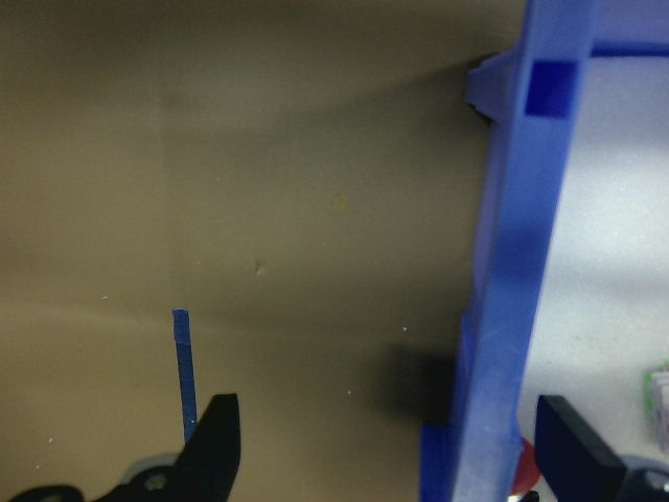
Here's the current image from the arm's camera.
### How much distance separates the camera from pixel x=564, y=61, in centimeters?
Approx. 9.9 cm

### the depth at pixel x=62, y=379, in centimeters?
Approx. 29.0 cm

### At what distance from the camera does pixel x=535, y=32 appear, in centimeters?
Approx. 9.9 cm

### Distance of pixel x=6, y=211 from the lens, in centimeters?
Approx. 26.3 cm

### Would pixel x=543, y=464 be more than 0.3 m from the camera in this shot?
No

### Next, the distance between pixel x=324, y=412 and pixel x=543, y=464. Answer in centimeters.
Approx. 15.2 cm

